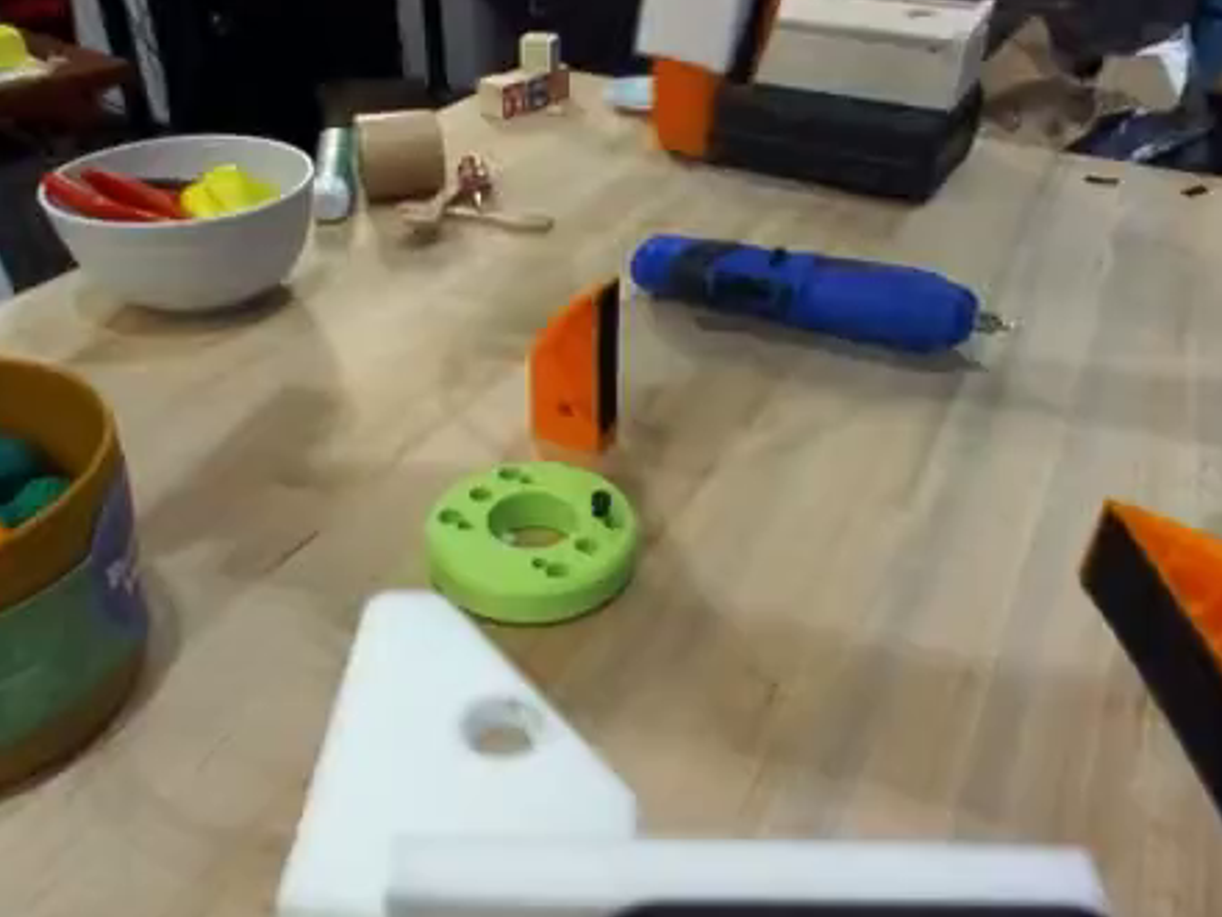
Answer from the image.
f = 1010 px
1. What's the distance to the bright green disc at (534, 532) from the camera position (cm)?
44.4 cm.
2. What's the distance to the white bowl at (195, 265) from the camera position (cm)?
55.9 cm.
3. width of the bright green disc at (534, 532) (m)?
0.084 m.
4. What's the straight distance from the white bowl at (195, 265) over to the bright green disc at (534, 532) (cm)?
26.9 cm.
